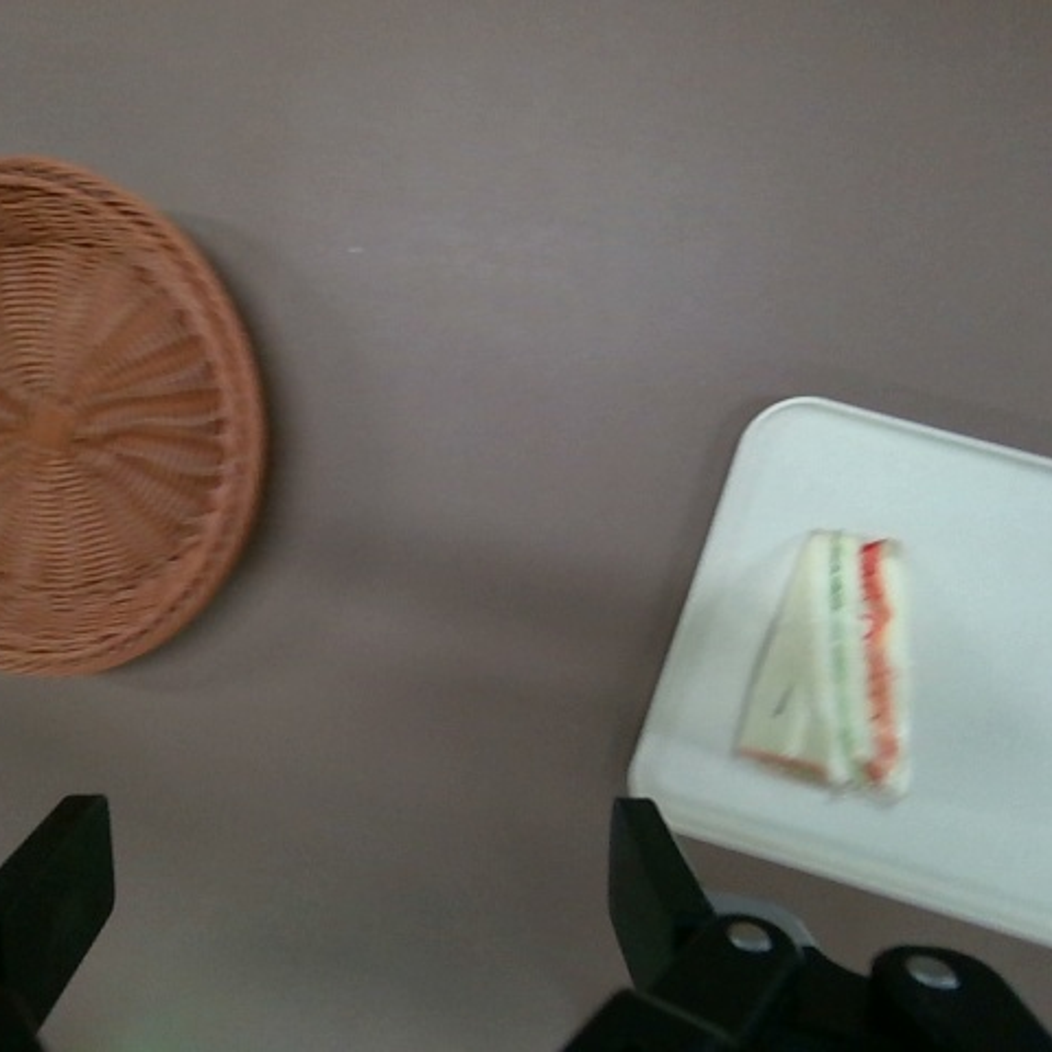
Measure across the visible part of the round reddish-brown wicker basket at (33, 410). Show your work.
Actual size ≈ 28.8 cm
Opposite edges: (31, 158), (31, 671)
Apparent size = 671 - 158 = 513 px
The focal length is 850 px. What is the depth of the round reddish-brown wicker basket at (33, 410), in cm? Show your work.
Depth = focal length · actual size / apparent size = 850 · 28.8 / 513 = 47.7 cm
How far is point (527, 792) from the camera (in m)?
0.531
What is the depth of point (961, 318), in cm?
44.9
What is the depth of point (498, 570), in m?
0.510
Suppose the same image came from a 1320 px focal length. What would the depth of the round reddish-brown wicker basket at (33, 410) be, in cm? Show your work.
Depth = focal length · actual size / apparent size = 1320 · 28.8 / 513 = 74.1 cm
